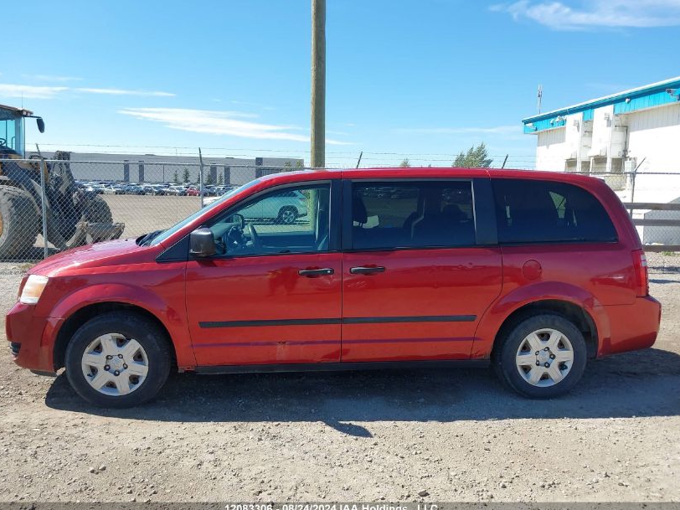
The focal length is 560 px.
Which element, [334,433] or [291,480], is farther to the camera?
[334,433]

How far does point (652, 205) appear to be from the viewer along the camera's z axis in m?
10.9

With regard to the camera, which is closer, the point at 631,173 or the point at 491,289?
the point at 491,289

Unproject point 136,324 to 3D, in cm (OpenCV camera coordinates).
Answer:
(-151, 51, 412)

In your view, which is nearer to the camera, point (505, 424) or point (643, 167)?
point (505, 424)

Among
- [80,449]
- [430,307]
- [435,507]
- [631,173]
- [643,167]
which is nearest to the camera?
[435,507]

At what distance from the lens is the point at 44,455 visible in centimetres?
352

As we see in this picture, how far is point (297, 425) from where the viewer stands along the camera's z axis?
4003mm

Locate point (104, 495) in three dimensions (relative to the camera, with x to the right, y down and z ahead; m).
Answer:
(-1.31, 1.34, 3.10)

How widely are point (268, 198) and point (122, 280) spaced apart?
1.26 meters

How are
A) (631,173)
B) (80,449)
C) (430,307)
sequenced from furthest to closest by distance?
(631,173) → (430,307) → (80,449)

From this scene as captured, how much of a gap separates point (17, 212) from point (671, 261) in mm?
13319

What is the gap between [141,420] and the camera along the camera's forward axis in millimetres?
4042

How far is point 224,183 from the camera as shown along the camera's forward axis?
15.0 meters

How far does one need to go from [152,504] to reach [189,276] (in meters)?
1.62

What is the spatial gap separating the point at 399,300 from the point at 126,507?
90.2 inches

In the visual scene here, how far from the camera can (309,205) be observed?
4.49 metres

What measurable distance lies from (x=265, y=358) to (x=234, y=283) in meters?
0.63

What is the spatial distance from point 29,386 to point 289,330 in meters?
2.31

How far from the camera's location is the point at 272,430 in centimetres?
392

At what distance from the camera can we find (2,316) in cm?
681

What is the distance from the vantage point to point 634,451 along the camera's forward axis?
370cm

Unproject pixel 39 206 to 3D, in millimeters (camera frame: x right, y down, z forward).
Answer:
(-6182, -1001, 11443)
